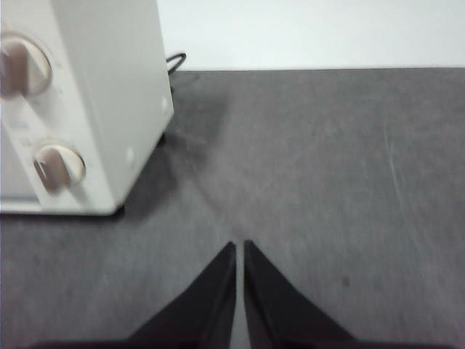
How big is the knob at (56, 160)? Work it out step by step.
Physical size ≈ 3.3 cm
Edge pixels: (48, 144), (69, 185)
Size in the image = √((69 - 48)² + (185 - 144)²) = 46 px
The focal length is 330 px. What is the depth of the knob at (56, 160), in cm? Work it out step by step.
Distance = focal length · physical size / size in the image = 330 · 3.3 / 46 = 23.7 cm
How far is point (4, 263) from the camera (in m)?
0.27
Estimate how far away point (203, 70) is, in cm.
67.8
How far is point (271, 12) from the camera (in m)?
0.62
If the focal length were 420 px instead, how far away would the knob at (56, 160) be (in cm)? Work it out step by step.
Distance = focal length · physical size / size in the image = 420 · 3.3 / 46 = 30.1 cm
